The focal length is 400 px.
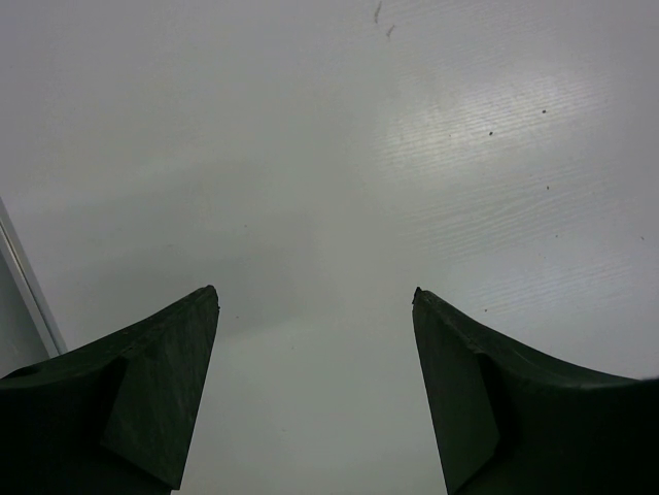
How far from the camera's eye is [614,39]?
32.1 cm

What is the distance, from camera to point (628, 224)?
352mm

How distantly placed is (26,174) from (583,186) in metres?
0.476

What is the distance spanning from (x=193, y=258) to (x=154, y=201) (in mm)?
57

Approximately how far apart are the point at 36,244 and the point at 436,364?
37.6cm

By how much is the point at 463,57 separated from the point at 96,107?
0.987 feet

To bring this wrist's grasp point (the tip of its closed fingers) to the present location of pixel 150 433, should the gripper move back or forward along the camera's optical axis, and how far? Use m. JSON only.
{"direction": "back", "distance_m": 0.055}

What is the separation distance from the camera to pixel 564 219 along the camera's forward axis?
1.151 feet

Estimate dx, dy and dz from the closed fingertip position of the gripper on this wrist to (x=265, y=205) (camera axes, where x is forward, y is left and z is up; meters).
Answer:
(0.195, 0.051, 0.055)

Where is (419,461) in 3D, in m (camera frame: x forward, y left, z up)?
(0.399, -0.086, -0.212)

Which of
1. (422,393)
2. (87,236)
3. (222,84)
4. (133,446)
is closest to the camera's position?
(133,446)

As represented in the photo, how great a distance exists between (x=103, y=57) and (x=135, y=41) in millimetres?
29

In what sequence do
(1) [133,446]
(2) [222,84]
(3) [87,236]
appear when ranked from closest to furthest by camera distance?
(1) [133,446]
(2) [222,84]
(3) [87,236]

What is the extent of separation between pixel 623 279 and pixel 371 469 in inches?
11.77

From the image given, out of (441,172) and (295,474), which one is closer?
(441,172)

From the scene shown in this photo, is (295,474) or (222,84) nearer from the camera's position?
(222,84)

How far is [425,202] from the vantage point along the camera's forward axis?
34.7 cm

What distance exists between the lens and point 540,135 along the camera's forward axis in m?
0.336

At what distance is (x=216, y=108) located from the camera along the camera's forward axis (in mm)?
327

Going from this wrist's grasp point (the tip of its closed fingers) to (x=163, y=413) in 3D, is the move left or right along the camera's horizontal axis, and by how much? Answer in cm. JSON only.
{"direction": "left", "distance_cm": 3.6}

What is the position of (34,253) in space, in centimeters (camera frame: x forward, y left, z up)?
(35.4, 26.5, -0.5)

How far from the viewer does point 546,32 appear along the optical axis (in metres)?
0.319

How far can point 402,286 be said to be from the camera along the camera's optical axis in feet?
1.187

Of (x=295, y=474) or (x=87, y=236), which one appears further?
(x=295, y=474)

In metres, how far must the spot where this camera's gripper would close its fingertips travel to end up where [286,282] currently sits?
0.215

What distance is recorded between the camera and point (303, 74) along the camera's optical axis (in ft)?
1.061

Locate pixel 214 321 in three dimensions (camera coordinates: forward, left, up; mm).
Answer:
(149, 44, -27)
